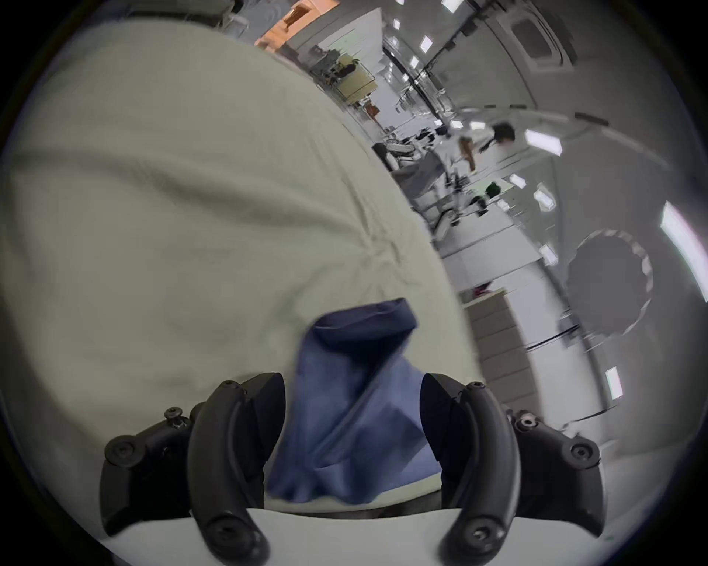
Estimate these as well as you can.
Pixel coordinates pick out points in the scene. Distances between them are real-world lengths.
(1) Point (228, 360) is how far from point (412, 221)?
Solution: 79.1 centimeters.
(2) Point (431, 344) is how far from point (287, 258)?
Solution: 30.9 centimeters.
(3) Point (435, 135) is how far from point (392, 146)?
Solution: 82.9 centimeters.
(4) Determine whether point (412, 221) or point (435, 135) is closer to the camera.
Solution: Point (412, 221).
